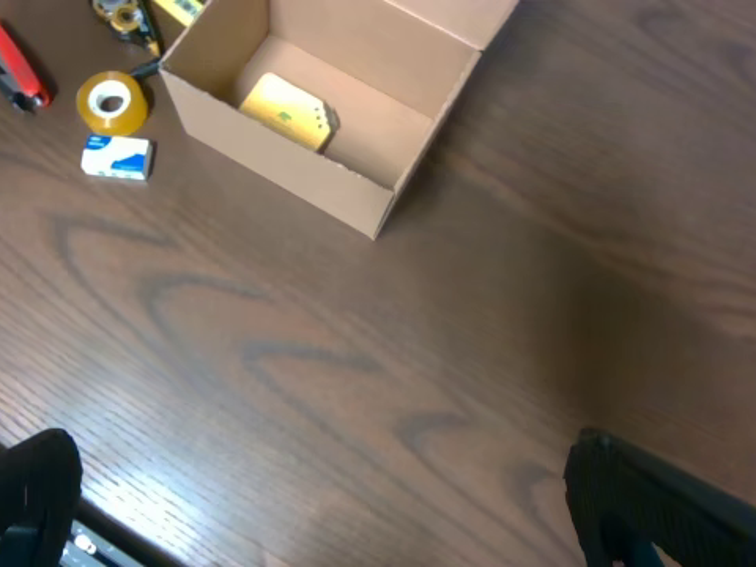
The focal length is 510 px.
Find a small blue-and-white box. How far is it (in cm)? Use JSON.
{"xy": [115, 155], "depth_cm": 42.8}
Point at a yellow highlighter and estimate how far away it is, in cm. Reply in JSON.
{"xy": [293, 112], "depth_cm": 44.2}
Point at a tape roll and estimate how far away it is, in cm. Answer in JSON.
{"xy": [111, 103], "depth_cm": 44.6}
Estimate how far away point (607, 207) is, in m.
0.452
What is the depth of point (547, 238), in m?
0.443
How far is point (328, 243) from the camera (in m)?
0.433
